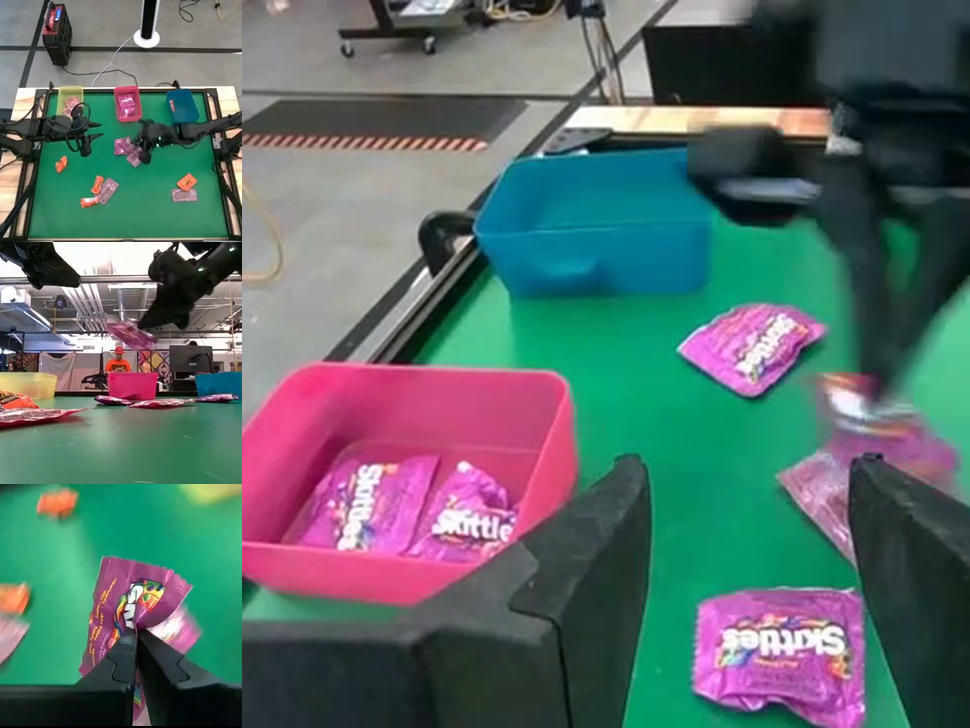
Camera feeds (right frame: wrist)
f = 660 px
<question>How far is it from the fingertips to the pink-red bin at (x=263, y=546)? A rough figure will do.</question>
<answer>Approximately 297mm.</answer>
